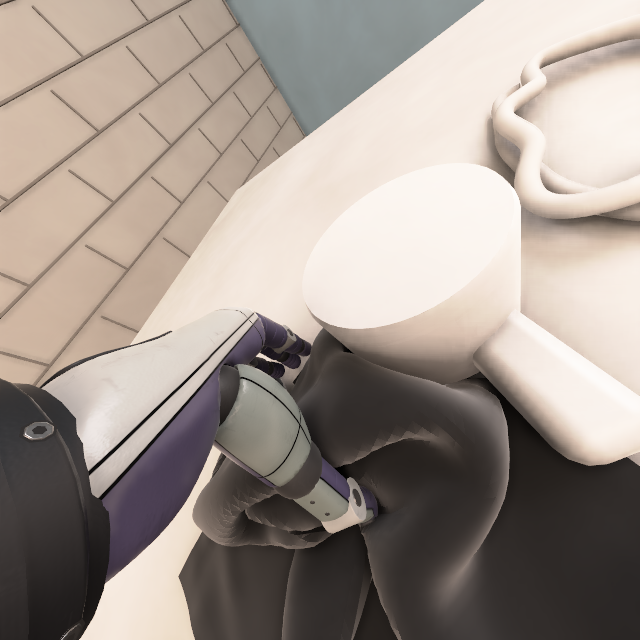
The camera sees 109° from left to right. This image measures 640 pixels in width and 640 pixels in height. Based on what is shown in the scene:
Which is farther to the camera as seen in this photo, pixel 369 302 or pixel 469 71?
pixel 469 71

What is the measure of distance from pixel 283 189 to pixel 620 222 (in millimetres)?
604

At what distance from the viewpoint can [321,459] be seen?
0.097 metres

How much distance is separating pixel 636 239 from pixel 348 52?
1939 mm

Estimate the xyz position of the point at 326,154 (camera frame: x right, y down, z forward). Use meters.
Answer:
(0.015, -0.388, 0.534)

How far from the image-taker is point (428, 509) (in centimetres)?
9.2

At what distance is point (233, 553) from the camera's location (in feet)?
0.554

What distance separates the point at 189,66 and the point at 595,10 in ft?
5.176

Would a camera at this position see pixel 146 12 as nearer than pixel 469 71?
No

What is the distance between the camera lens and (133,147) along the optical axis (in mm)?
932

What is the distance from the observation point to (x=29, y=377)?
70.2 centimetres

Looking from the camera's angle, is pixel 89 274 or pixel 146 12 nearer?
pixel 89 274

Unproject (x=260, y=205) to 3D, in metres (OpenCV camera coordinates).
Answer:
(-0.169, -0.326, 0.648)

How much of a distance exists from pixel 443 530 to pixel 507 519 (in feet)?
0.127

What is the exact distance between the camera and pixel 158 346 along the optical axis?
6.7cm

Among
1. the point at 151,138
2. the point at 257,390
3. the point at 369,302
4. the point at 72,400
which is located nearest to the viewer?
the point at 72,400

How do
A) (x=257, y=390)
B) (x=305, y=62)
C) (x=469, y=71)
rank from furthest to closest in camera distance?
1. (x=305, y=62)
2. (x=469, y=71)
3. (x=257, y=390)

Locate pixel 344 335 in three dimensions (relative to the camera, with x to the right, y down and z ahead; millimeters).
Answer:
(12, 8, 111)

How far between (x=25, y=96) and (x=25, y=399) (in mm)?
1333

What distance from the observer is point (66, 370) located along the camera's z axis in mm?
56

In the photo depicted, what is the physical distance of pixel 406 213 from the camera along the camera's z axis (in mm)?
123

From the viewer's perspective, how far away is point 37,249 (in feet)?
2.385
